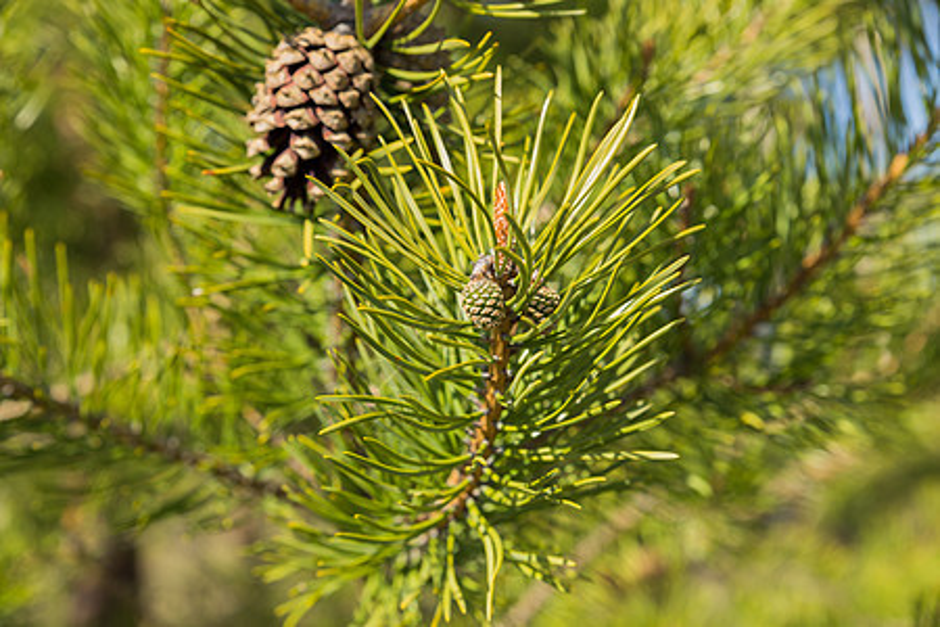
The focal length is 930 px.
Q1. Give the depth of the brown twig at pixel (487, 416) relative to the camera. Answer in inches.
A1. 8.2 inches

